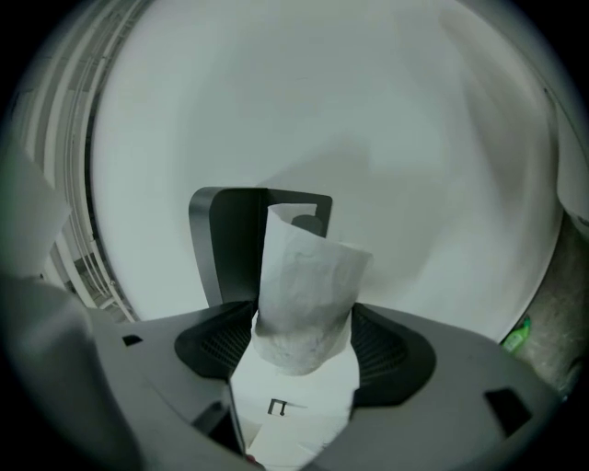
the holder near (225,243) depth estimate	4 inches
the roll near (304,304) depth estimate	3 inches
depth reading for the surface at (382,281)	6 inches
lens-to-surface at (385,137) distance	4 inches
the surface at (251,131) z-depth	5 inches
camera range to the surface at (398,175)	5 inches
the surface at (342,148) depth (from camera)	5 inches
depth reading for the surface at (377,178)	5 inches
